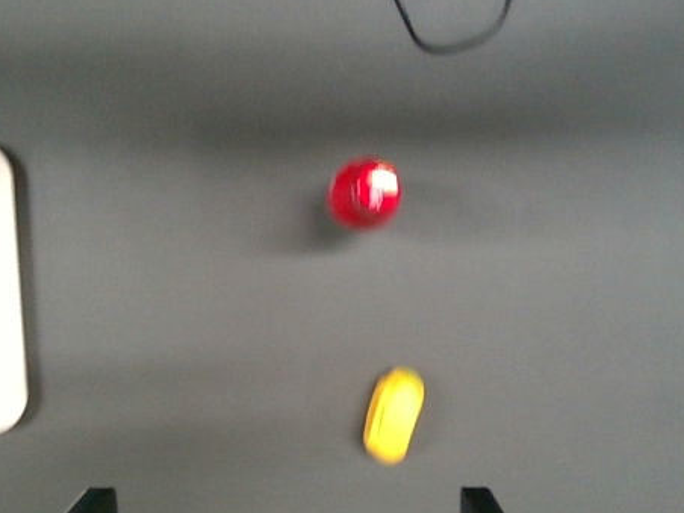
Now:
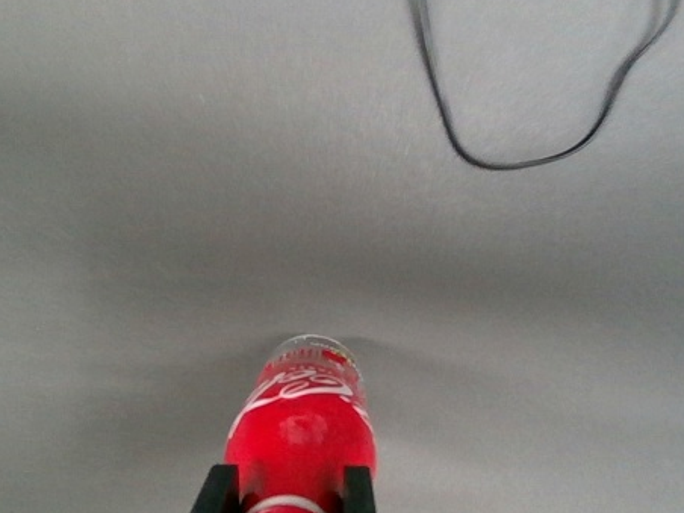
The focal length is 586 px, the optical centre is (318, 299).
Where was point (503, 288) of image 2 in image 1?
[457, 125]
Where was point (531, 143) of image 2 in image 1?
[463, 30]
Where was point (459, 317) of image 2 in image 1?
[431, 147]
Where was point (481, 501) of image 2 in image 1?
[461, 266]
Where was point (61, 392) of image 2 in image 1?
[190, 225]
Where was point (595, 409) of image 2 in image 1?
[527, 197]
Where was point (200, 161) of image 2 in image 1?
[258, 69]
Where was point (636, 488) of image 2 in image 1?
[560, 246]
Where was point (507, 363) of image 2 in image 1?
[466, 174]
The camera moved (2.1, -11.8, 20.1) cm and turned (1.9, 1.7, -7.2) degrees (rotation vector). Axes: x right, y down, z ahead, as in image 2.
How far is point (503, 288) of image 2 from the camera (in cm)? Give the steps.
In image 1: (457, 125)
Lens distortion: small
Corrected for the turn = (457, 125) rotated by (-1.9, -1.7, 7.2) degrees = (457, 164)
Disparity in y = 164 - 288 = -124 px
Pixels from centre = 164 - 299 = -135 px
Depth = (focal length * move down - pixels from centre * move ahead) / disparity = (586 * (-11.8) - (-135) * 20.1) / (-124) = (-6914.8 - (-2713.5)) / (-124) = -4201.3 / (-124) = 33.9 cm
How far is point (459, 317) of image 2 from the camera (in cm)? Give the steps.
In image 1: (431, 147)
Lens distortion: small
Corrected for the turn = (431, 147) rotated by (-1.9, -1.7, 7.2) degrees = (429, 182)
Disparity in y = 182 - 317 = -135 px
Pixels from centre = 182 - 299 = -117 px
Depth = (focal length * move down - pixels from centre * move ahead) / disparity = (586 * (-11.8) - (-117) * 20.1) / (-135) = (-6914.8 - (-2351.7)) / (-135) = -4563.1 / (-135) = 33.8 cm
